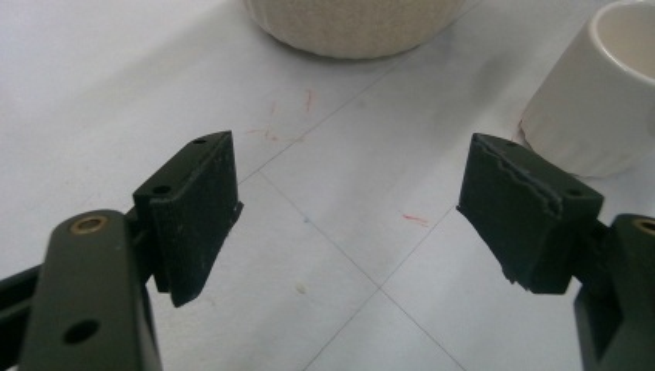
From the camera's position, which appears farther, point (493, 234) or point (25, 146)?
point (25, 146)

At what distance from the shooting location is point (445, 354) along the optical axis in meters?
0.145

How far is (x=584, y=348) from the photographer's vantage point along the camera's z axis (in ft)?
0.227

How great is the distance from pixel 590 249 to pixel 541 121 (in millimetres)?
135

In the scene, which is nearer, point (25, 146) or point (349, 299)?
point (349, 299)

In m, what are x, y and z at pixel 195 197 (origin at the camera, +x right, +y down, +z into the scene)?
(-0.032, 0.003, 0.082)

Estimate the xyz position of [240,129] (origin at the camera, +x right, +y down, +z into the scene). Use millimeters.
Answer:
(-54, -35, 207)

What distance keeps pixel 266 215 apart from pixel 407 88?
127 mm

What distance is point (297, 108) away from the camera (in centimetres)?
21.5

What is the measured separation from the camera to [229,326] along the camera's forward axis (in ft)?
0.491

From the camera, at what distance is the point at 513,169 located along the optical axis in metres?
0.087

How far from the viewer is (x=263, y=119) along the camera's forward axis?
0.211m

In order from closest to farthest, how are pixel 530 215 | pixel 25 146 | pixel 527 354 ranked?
pixel 530 215 → pixel 527 354 → pixel 25 146

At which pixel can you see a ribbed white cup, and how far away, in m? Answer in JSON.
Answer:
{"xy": [595, 101], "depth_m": 0.152}

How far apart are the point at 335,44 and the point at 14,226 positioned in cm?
20.5

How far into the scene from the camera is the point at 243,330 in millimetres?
149

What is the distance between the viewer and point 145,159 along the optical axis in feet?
0.639

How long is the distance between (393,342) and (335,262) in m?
0.044
